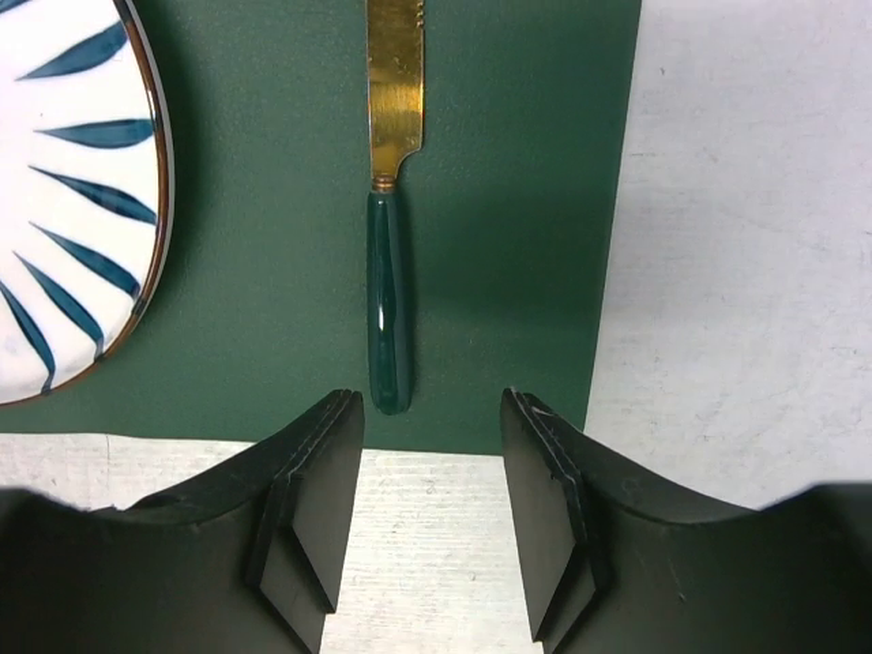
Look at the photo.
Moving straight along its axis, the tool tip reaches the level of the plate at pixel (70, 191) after 2.6 inches.
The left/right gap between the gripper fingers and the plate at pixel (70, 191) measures 4.6 inches left.
